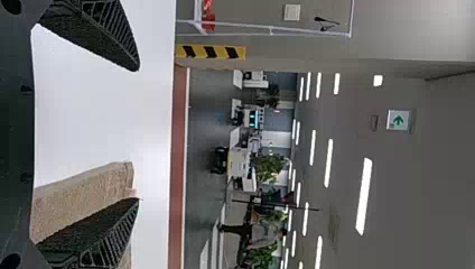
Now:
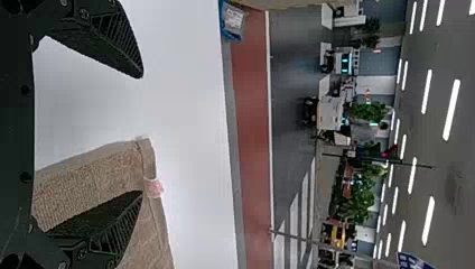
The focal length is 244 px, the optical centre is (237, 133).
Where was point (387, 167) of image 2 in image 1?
[286, 212]
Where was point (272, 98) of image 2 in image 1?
[188, 144]
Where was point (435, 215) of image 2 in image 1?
[323, 253]
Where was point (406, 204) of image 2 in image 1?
[301, 246]
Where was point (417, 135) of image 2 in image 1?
[308, 182]
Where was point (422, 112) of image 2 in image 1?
[310, 163]
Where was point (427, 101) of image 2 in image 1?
[313, 154]
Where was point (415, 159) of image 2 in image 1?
[307, 204]
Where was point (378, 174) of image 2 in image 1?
[279, 219]
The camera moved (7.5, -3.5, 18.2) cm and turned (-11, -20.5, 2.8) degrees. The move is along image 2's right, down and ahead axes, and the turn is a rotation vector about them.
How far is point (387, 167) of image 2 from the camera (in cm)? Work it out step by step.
In image 1: (286, 212)
Lens distortion: small
With the camera's turn undone = (286, 212) rotated by (11, 20.5, -2.8) degrees = (387, 165)
Parallax in y = 165 - 167 = -2 px, too small to triangulate
Depth ≈ 1068.5 cm
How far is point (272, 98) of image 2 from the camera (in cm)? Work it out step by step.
In image 1: (188, 144)
Lens distortion: small
With the camera's turn undone = (188, 144) rotated by (11, 20.5, -2.8) degrees = (276, 97)
Parallax in x = 276 - 272 = 4 px, too small to triangulate
Depth ≈ 312.7 cm
